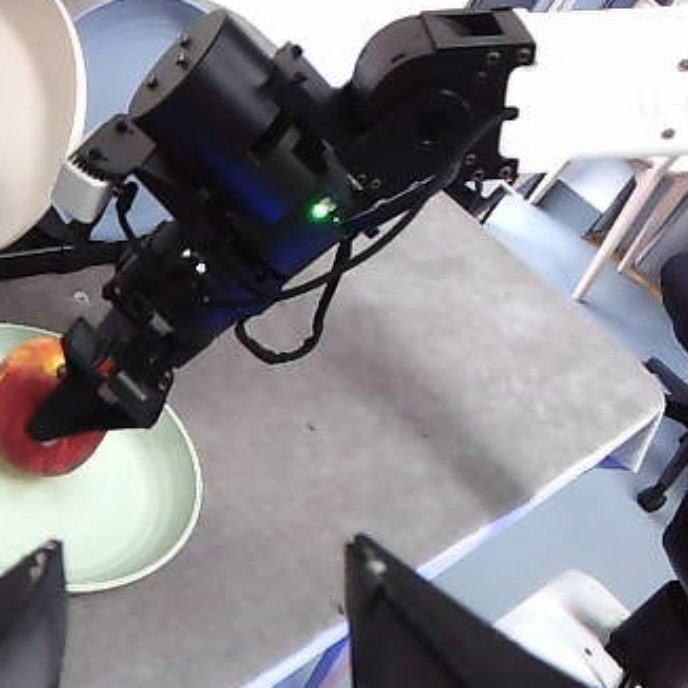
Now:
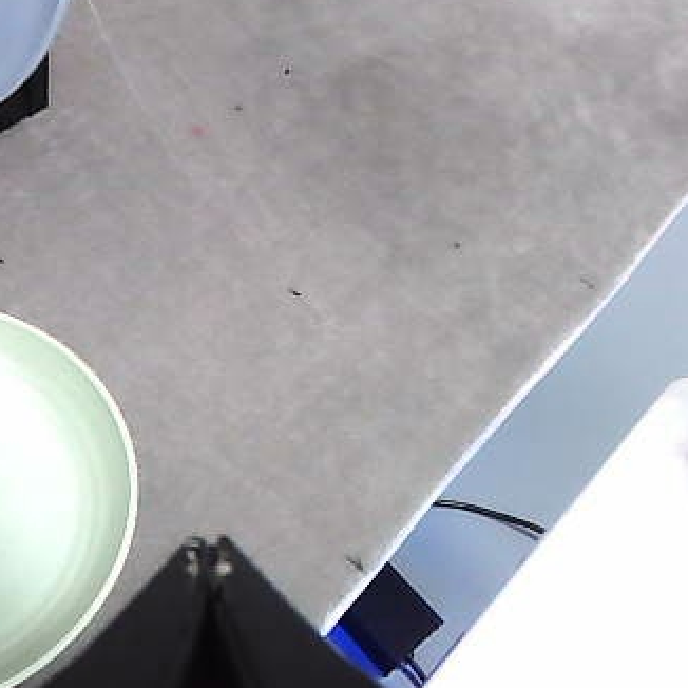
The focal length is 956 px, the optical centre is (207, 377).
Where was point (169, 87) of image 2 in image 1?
hidden
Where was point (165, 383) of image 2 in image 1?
[215, 452]
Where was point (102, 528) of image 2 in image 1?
[166, 522]
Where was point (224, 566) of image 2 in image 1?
on the gripper
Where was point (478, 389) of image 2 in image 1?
[433, 528]
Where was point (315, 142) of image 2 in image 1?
[333, 342]
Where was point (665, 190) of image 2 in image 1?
[569, 451]
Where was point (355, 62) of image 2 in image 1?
[364, 304]
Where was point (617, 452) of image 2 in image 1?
[527, 599]
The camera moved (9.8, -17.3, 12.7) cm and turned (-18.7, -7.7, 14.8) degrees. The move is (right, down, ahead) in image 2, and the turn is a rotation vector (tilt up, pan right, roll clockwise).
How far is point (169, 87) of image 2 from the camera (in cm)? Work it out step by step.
Same point in image 1: hidden, so can't triangulate
Depth by eye ≈ 61.6 cm
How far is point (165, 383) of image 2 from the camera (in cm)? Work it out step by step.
Same point in image 1: (215, 452)
Lens distortion: small
Corrected for the turn = (215, 452) rotated by (18.7, 7.7, -14.8) degrees = (324, 115)
Disparity in y = 115 - 383 = -268 px
Pixels from centre = 115 - 377 = -262 px
Depth = (focal length · move down - pixels from centre · move ahead) / disparity = (956 · (-17.3) - (-262) · 12.7) / (-268) = (-16538.8 - (-3327.4)) / (-268) = -13211.4 / (-268) = 49.3 cm
